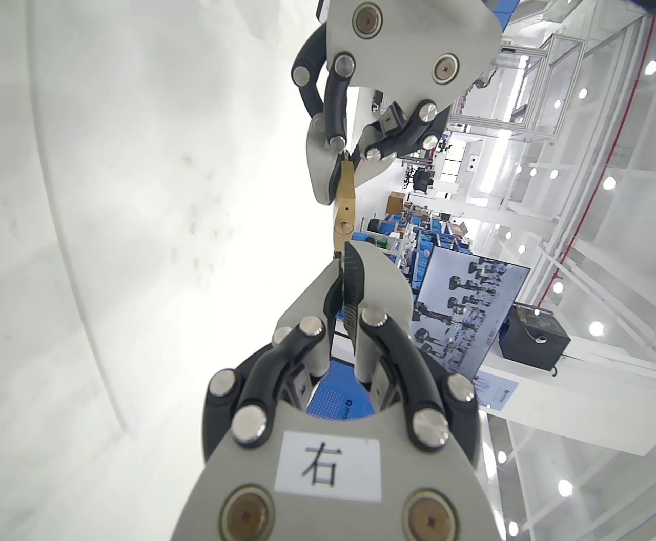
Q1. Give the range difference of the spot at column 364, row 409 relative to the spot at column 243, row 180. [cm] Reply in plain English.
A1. Looks like 253 centimetres.

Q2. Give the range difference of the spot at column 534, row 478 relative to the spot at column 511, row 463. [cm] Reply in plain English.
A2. Looks like -71 centimetres.

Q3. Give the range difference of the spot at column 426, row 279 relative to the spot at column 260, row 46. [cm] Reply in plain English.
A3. Looks like 189 centimetres.

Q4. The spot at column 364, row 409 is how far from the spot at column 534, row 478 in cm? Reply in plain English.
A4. About 432 centimetres apart.

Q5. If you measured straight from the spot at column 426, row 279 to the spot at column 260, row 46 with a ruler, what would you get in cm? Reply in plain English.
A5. approx 213 centimetres

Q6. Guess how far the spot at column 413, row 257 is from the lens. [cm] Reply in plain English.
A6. Maybe 379 centimetres.

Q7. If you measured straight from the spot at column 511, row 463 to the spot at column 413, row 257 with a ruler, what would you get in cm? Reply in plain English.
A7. Just about 510 centimetres.

